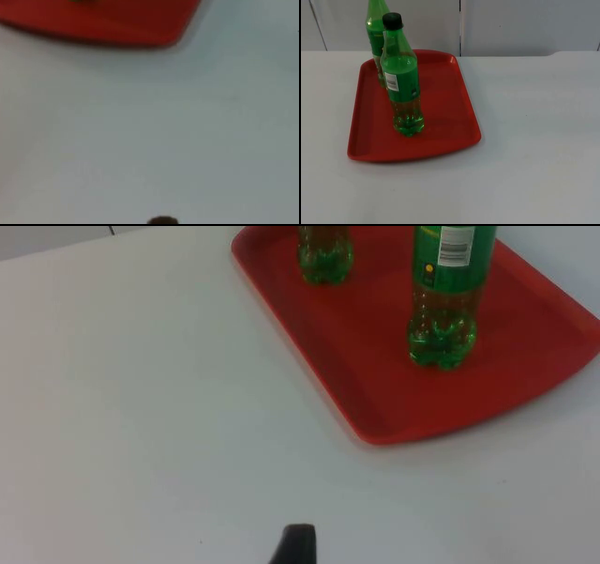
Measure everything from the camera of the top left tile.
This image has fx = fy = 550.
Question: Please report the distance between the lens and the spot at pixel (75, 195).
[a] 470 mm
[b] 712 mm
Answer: a

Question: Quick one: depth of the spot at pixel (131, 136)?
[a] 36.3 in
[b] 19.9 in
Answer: b

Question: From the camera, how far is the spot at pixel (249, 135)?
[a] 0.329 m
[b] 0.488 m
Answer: b

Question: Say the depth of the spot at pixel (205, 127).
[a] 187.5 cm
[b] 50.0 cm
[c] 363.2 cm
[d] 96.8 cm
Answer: b

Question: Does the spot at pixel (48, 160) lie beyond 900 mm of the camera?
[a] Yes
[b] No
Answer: b

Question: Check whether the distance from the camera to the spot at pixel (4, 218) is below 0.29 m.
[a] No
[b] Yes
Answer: a

